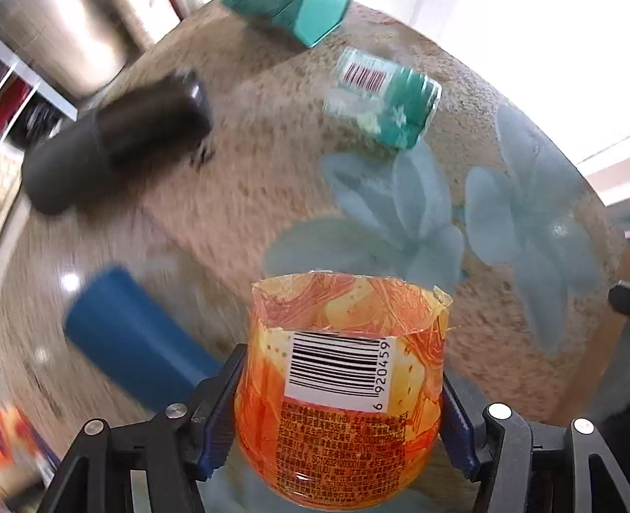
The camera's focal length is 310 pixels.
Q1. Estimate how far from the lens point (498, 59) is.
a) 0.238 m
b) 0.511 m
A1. b)

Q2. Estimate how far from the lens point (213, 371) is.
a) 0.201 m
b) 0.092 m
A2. a)

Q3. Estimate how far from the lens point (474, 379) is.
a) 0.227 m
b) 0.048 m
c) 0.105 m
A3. a)

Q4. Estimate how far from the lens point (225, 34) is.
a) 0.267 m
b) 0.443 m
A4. a)

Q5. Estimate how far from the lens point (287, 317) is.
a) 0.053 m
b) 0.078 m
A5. b)

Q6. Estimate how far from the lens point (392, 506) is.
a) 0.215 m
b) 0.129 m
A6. a)

